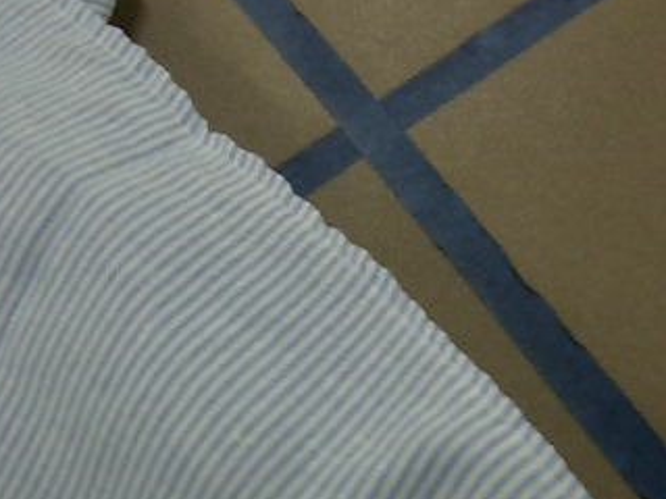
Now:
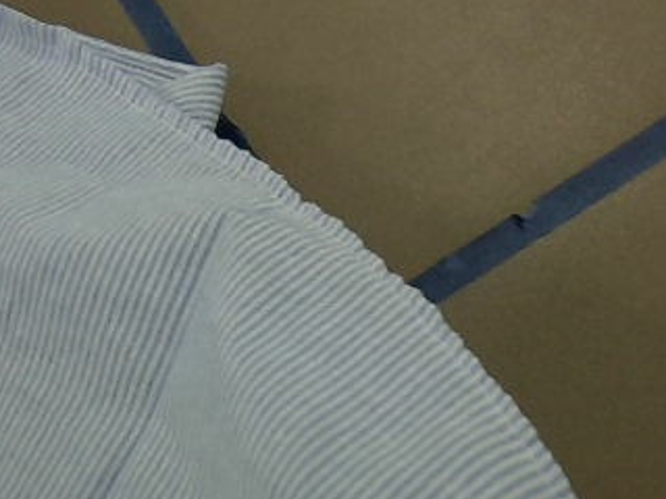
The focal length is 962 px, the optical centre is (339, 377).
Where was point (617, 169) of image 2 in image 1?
out of view
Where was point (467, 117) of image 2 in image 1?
out of view
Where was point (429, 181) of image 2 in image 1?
out of view
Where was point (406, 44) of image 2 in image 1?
out of view
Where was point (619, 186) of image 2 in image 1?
out of view
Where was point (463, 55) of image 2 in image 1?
out of view
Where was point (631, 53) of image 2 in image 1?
out of view
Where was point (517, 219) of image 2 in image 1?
out of view
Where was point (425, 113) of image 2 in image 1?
out of view
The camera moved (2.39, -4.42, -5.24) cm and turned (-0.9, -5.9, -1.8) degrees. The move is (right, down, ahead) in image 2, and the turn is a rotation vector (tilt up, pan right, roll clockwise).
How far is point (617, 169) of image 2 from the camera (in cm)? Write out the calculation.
Same point in image 1: out of view, so can't triangulate
Depth by eye: about 24.6 cm
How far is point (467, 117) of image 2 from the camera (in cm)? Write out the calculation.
Same point in image 1: out of view, so can't triangulate
Depth by eye: about 26.3 cm
